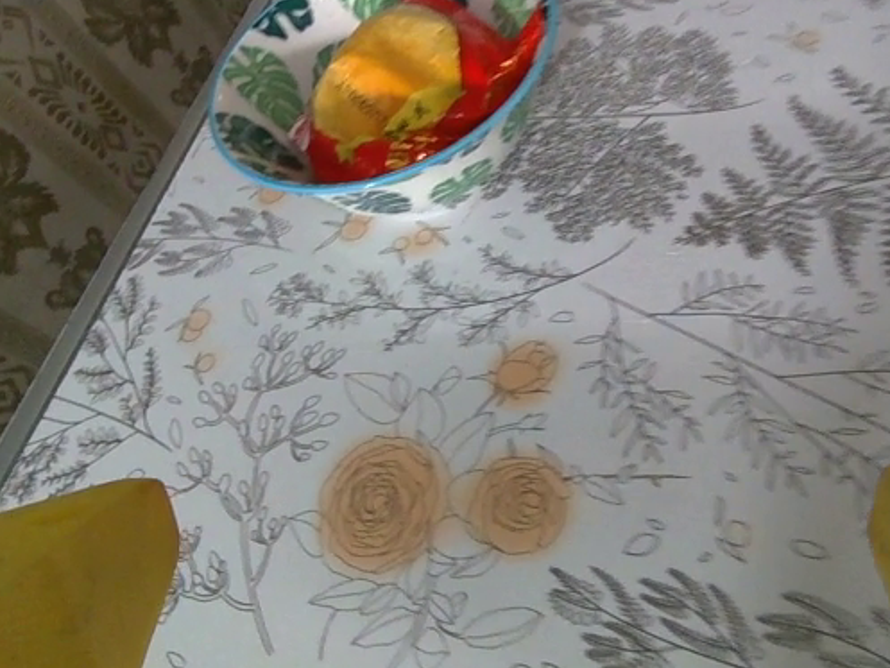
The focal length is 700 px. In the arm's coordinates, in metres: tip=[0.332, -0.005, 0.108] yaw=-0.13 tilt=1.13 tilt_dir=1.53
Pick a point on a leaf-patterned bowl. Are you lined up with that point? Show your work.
Leaf-patterned bowl: at (385, 65)
Where the gripper would land, going straight down: (582, 643)
Error right in the image ≈ -0.053 m
Error up in the image ≈ 0.171 m
Image right, in the arm's axes = (cos(yaw), sin(yaw)) = (cos(-0.13), sin(-0.13)) = (0.992, -0.130)
Image up, in the arm's axes = (-sin(yaw), cos(yaw)) = (0.130, 0.992)
Move = error right × image right + error up × image up = -0.053 × (0.992, -0.130) + 0.171 × (0.130, 0.992) = (-0.030, 0.177) m
Target = tip + move = (0.332, -0.005) + (-0.030, 0.177) = (0.302, 0.172) m
Length of the move = √((-0.030)² + 0.177²) = 0.180 m
Lined up (within 0.02 m)? 0.180 ≥ 0.02, so no
